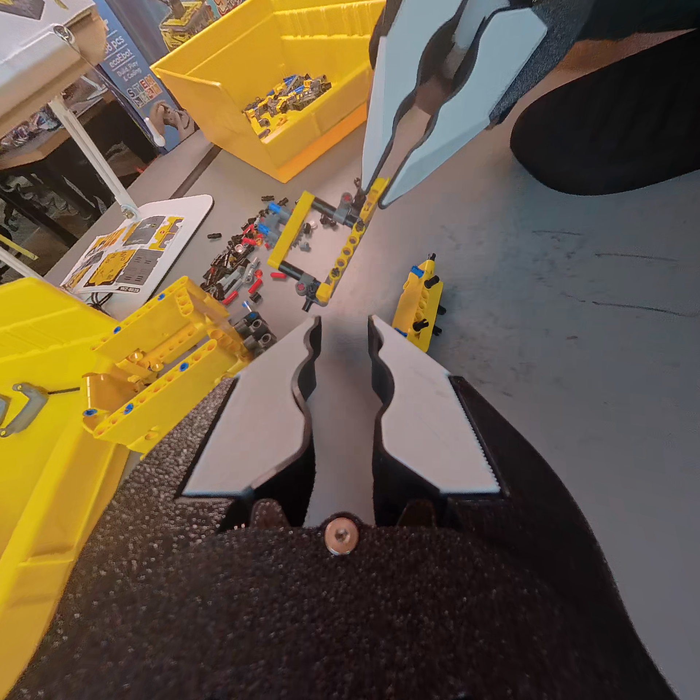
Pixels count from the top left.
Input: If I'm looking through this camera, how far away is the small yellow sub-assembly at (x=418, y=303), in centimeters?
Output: 18.0
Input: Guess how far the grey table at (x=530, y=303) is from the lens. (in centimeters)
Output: 18.0
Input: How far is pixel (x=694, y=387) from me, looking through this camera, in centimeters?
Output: 13.5
